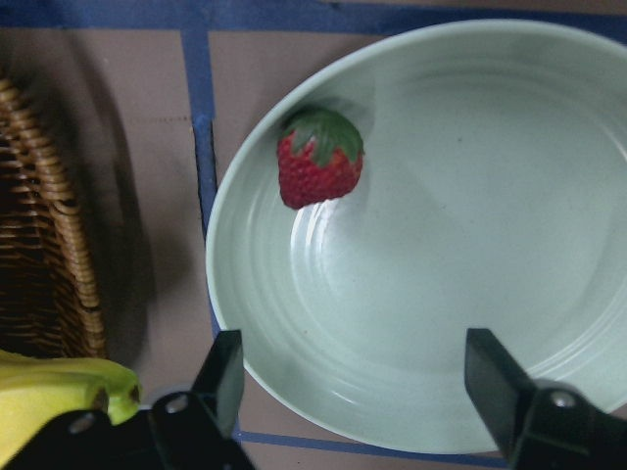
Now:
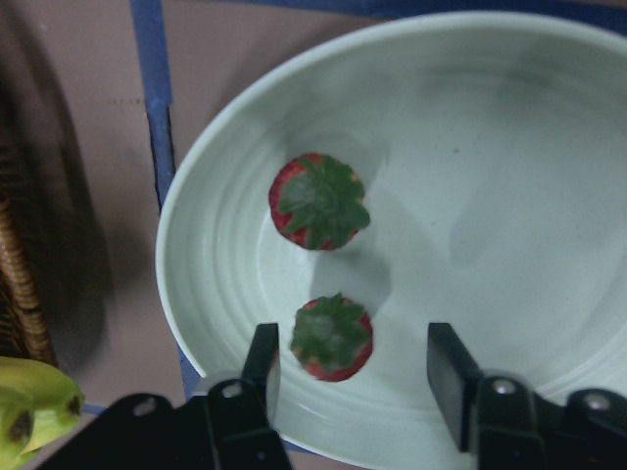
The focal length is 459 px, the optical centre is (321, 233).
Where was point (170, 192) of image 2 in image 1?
[221, 188]
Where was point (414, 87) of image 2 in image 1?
[422, 88]
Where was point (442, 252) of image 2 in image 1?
[454, 234]
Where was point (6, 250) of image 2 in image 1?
[75, 251]
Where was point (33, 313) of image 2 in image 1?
[94, 312]
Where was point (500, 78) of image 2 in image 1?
[492, 75]
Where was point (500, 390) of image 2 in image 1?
on the gripper
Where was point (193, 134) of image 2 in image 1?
[232, 144]
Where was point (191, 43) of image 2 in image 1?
[232, 66]
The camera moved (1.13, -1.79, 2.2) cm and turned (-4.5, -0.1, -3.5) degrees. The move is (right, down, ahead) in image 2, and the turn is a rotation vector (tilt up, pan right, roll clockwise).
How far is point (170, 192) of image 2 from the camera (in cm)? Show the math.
Same point in image 1: (221, 188)
Lens distortion: small
With the camera's turn undone = (221, 188) rotated by (4.5, 0.1, 3.5) degrees = (225, 145)
Disparity in x = 225 - 170 = 55 px
Pixels from centre = 225 - 321 = -96 px
Depth = (focal length * move right - pixels from centre * move ahead) / disparity = (459 * 1.13 - (-96) * 2.2) / 55 = (518.67 - (-211.2)) / 55 = 729.87 / 55 = 13.3 cm
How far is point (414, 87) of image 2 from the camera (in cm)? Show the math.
Same point in image 1: (422, 88)
Lens distortion: small
With the camera's turn undone = (422, 88) rotated by (4.5, 0.1, 3.5) degrees = (436, 54)
Disparity in y = 54 - 87 = -33 px
Pixels from centre = 54 - 233 = -179 px
Depth = (focal length * move down - pixels from centre * move ahead) / disparity = (459 * (-1.79) - (-179) * 2.2) / (-33) = (-821.61 - (-393.8)) / (-33) = -427.81 / (-33) = 13.0 cm
